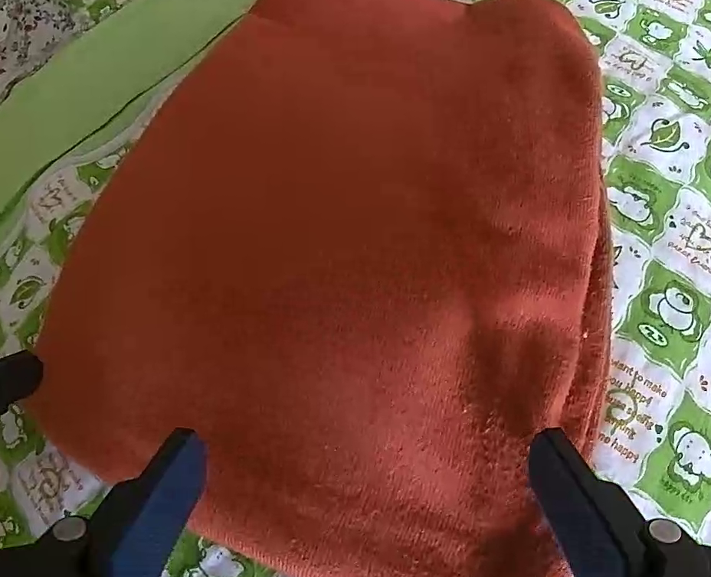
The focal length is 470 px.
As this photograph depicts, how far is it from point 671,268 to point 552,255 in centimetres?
7.8

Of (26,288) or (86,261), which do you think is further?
(26,288)

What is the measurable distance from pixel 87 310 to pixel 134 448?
6.9 centimetres

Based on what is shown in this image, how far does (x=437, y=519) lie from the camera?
0.138m

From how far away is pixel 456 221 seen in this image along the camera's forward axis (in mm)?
174

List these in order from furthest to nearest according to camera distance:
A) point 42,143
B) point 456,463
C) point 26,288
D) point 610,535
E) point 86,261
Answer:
point 42,143
point 26,288
point 86,261
point 456,463
point 610,535

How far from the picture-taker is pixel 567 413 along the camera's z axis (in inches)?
5.70

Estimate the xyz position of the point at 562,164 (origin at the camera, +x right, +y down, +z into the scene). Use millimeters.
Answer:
(85, -52, 178)

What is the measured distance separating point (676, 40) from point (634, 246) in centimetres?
18.3

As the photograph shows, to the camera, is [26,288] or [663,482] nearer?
[663,482]

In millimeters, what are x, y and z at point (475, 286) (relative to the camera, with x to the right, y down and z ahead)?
(42, -1, 162)

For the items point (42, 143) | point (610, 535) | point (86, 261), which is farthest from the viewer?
point (42, 143)

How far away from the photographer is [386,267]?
17.0 cm

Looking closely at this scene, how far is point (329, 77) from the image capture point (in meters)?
0.220

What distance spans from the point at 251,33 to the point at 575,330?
25.0 cm

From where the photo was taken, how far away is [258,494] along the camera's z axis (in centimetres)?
14.5

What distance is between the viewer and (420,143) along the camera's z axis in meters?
0.191

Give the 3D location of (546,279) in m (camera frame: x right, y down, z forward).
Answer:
(0.068, -0.004, 0.159)

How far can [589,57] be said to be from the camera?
0.192m

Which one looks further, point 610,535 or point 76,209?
point 76,209

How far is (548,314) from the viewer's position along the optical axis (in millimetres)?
153

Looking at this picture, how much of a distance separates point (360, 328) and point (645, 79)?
0.778 feet

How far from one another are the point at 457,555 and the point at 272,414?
0.256 feet
